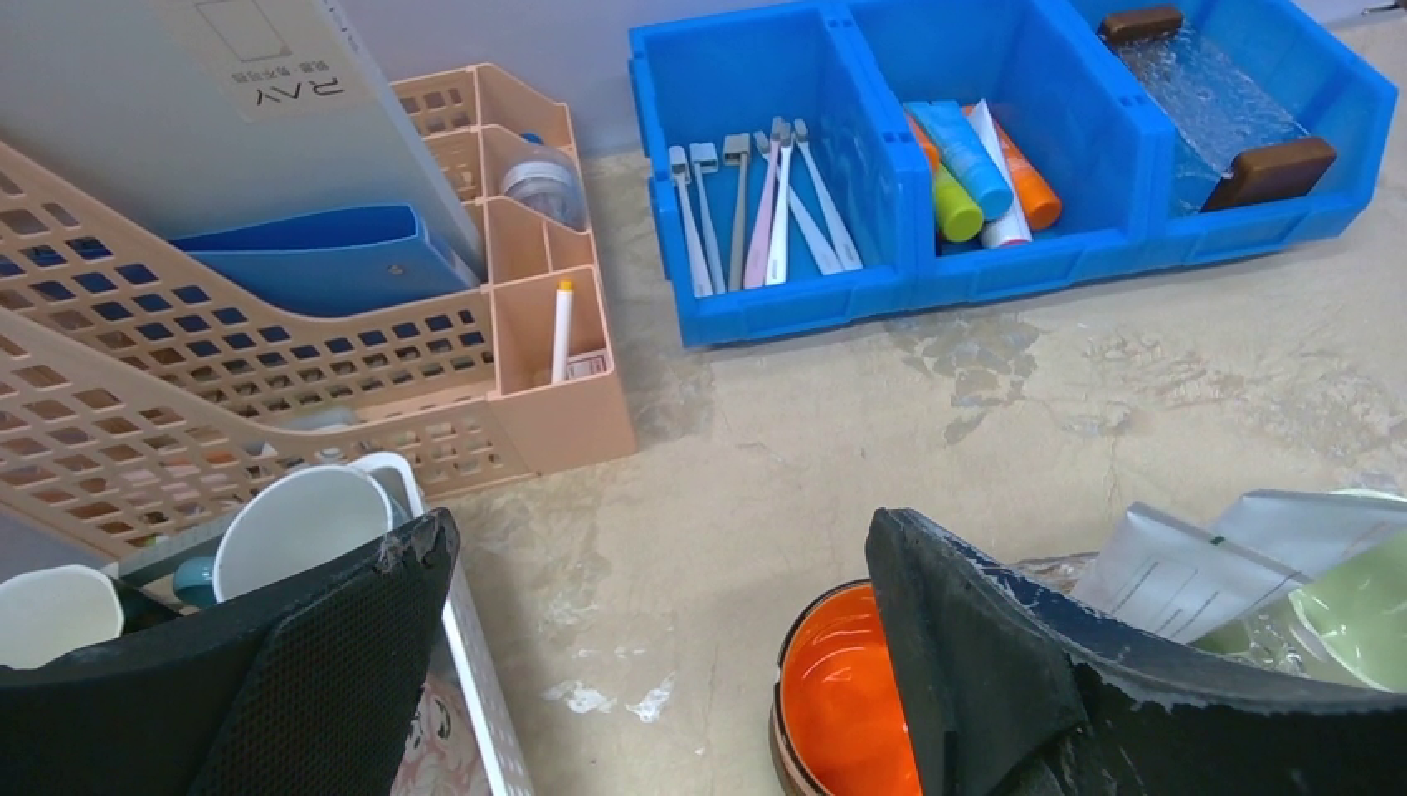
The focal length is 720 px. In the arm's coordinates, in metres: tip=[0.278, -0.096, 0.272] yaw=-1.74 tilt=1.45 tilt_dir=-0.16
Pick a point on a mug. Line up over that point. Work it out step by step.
Mug: at (60, 606)
Going straight down, the gripper lands at: (735, 751)
Offset right in the image ~ -0.286 m
Offset up in the image ~ 0.041 m
Image right, in the arm's axes = (cos(yaw), sin(yaw)) = (cos(-1.74), sin(-1.74)) = (-0.168, -0.986)
Image up, in the arm's axes = (-sin(yaw), cos(yaw)) = (0.986, -0.168)
Move = offset right * image right + offset up * image up = -0.286 * (-0.168, -0.986) + 0.041 * (0.986, -0.168) = (0.088, 0.275) m
New position = tip + move = (0.278, -0.096) + (0.088, 0.275) = (0.366, 0.179) m
Distance to move = sqrt(0.088**2 + 0.275**2) = 0.289 m
Lined up before the move (within 0.02 m)? 0.289 >= 0.02, so no
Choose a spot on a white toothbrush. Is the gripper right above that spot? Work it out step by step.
White toothbrush: at (847, 252)
Going straight down, the gripper lands at: (735, 751)
Offset right in the image ~ 0.089 m
Offset up in the image ~ 0.328 m
Image right, in the arm's axes = (cos(yaw), sin(yaw)) = (cos(-1.74), sin(-1.74)) = (-0.168, -0.986)
Image up, in the arm's axes = (-sin(yaw), cos(yaw)) = (0.986, -0.168)
Move = offset right * image right + offset up * image up = 0.089 * (-0.168, -0.986) + 0.328 * (0.986, -0.168) = (0.308, -0.143) m
New position = tip + move = (0.278, -0.096) + (0.308, -0.143) = (0.586, -0.239) m
Distance to move = sqrt(0.308**2 + (-0.143)**2) = 0.340 m
Lined up (within 0.02 m)? 0.340 >= 0.02, so no
